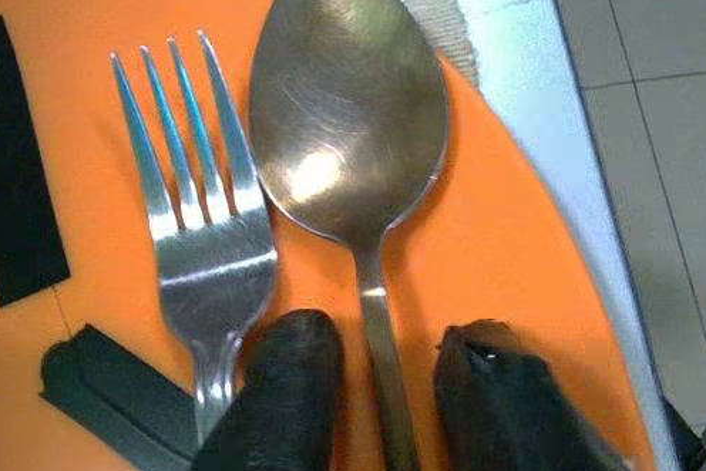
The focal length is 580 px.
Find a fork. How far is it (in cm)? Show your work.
Pixel: (215, 253)
Edges: (154, 247), (269, 224)
Apparent size = sqrt((269 - 154)**2 + (247 - 224)**2) = 117 px
Real size ~ 2.3 cm
Depth = focal length * real size / apparent size = 580 * 2.3 / 117 = 11.4 cm
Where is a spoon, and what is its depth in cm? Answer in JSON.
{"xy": [349, 107], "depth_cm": 11.2}
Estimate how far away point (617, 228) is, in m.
0.113
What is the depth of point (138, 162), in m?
0.120
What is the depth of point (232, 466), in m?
0.064
